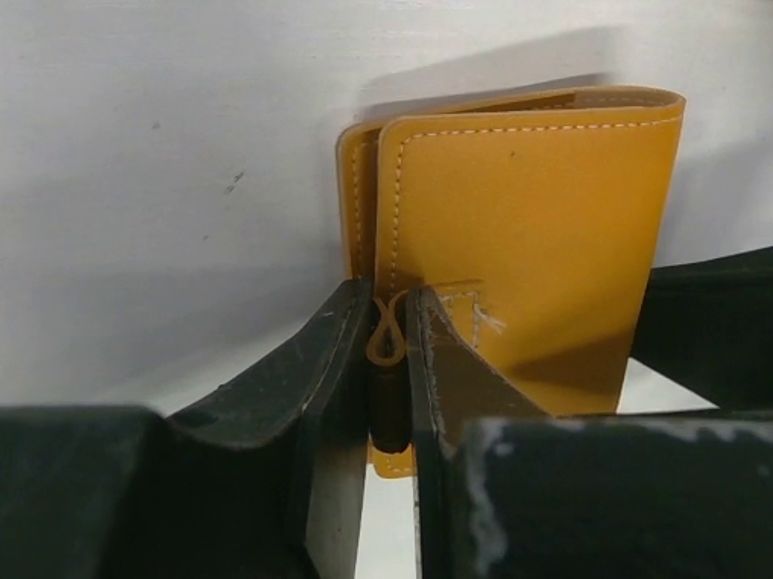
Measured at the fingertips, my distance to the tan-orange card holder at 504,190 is 3.4 cm.
